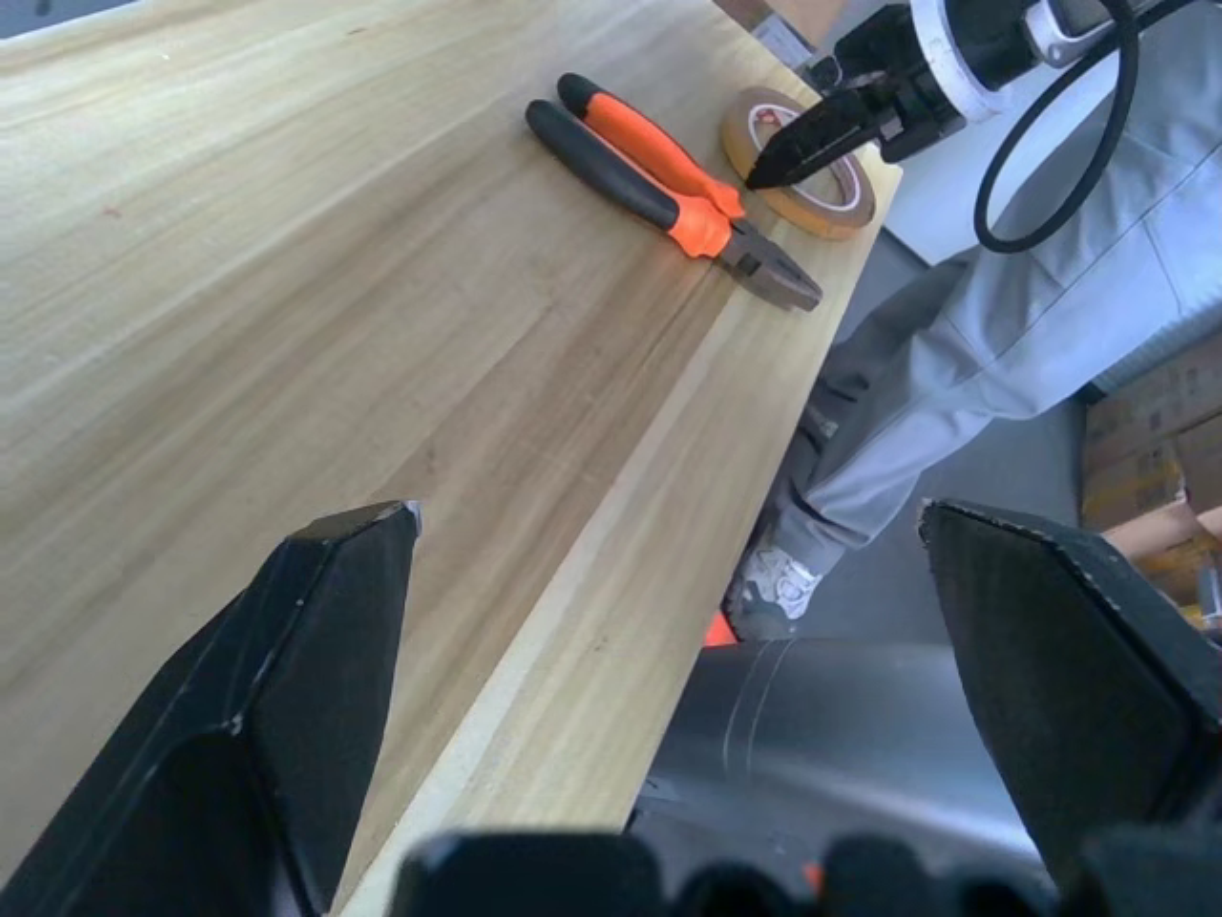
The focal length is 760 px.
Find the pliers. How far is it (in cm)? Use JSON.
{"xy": [663, 186], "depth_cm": 35.6}
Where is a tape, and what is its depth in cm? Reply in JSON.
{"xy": [829, 205], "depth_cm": 40.7}
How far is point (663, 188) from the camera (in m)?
0.337
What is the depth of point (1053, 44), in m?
0.286
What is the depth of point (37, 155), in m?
0.221
